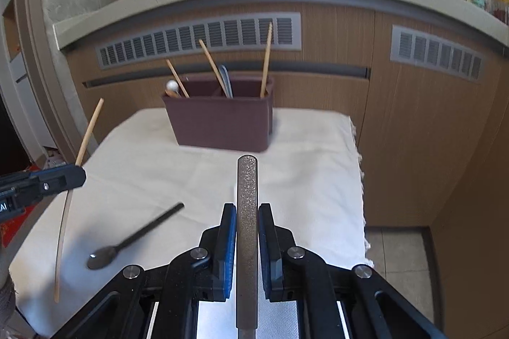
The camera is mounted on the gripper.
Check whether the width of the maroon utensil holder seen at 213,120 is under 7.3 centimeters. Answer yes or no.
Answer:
no
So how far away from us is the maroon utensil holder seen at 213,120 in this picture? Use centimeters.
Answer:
approx. 36.0 centimeters
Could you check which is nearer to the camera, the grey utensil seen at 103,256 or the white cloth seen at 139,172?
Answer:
the grey utensil
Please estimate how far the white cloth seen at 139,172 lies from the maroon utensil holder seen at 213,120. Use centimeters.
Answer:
approx. 16.6 centimeters
